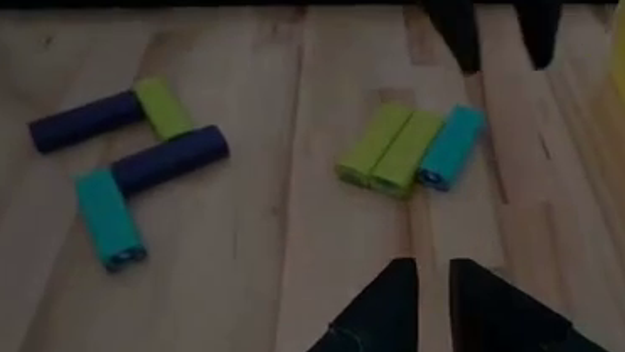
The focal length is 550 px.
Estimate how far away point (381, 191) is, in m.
0.370
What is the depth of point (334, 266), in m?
0.332
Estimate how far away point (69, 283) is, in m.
0.321
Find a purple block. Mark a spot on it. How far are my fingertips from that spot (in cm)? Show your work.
Where the fingertips would meet: at (433, 281), depth ≈ 10.9 cm
Purple block: at (197, 149), depth ≈ 37.7 cm
Forward = object depth - fingertip depth = 37.7 - 10.9 = 26.8 cm
Right of the fingertips ≈ -13.6 cm
Down from the fingertips ≈ -4.5 cm
Distance = sqrt(forward^2 + right^2 + down^2) = sqrt(26.8^2 + (-13.6)^2 + (-4.5)^2) = 30.4 cm
